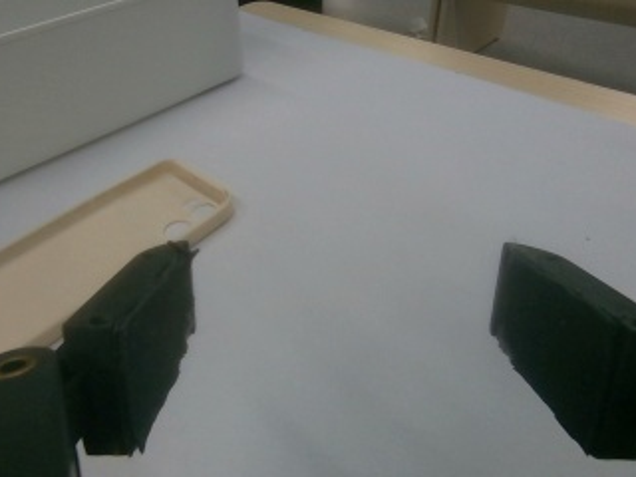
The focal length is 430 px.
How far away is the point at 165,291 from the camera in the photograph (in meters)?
0.08

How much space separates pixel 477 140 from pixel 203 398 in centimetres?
26.3

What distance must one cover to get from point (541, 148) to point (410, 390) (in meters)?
0.22

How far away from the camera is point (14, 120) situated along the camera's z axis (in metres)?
0.30

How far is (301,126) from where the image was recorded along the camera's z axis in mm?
352

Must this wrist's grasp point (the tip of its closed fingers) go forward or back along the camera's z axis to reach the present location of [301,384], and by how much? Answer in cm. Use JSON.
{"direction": "forward", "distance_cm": 8.4}

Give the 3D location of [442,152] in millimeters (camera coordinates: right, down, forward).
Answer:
(91, -63, 319)

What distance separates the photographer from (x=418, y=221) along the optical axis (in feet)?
0.88

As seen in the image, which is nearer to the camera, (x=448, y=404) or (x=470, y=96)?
(x=448, y=404)

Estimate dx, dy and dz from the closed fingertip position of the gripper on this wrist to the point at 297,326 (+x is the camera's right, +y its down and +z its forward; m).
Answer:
(-0.016, 0.038, 0.106)

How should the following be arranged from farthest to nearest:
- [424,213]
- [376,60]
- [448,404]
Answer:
[376,60] → [424,213] → [448,404]

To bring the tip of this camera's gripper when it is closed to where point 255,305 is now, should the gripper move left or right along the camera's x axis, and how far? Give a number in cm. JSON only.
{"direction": "left", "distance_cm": 3.8}

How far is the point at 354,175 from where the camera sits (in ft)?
0.99

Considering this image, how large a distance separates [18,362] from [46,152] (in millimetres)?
318

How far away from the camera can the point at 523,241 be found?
0.25 m

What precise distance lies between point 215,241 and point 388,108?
19.6 cm

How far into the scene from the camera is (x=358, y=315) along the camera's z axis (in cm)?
22.2

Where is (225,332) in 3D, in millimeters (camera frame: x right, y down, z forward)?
(-47, 48, 217)

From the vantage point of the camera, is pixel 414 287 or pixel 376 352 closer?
pixel 376 352

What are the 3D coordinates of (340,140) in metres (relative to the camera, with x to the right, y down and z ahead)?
(0.017, -0.076, 0.335)

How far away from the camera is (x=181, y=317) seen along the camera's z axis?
8.7cm

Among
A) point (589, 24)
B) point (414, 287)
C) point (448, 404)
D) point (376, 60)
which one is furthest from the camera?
point (589, 24)

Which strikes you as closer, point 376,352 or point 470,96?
point 376,352

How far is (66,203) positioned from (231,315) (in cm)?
16.0

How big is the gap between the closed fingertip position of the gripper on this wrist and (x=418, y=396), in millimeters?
108

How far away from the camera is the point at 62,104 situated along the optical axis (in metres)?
0.31

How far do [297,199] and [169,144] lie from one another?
127 millimetres
